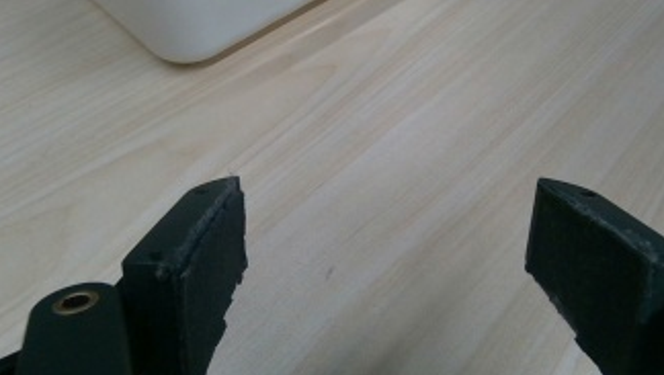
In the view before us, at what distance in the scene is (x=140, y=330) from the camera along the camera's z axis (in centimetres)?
6.9

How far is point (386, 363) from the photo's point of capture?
14.4cm

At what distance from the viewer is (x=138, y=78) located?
220 mm

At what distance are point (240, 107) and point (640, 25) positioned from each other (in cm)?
22.3

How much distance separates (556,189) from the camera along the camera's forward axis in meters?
0.09

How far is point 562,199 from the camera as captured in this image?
0.284 ft

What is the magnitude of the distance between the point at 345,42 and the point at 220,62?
65 millimetres

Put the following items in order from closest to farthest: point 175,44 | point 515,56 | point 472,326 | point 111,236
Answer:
point 472,326 → point 111,236 → point 175,44 → point 515,56

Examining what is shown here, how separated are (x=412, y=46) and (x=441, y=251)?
0.387 ft

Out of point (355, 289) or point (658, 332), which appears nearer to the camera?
point (658, 332)

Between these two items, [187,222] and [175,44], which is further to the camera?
[175,44]

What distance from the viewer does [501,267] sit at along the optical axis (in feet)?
0.53

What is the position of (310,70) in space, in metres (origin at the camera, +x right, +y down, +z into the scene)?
(-0.010, -0.058, 0.221)

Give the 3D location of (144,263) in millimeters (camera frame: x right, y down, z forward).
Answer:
(-28, 11, 67)

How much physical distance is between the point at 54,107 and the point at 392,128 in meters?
0.16

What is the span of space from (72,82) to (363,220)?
158mm

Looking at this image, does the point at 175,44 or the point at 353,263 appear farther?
the point at 175,44

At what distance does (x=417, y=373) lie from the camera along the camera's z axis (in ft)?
0.47

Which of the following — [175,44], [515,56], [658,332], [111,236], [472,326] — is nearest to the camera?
[658,332]

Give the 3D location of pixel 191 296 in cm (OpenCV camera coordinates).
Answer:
(-2.2, 1.7, 7.1)

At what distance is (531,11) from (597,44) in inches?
1.59

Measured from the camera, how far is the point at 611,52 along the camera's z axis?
226 millimetres

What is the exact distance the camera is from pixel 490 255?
0.16 meters
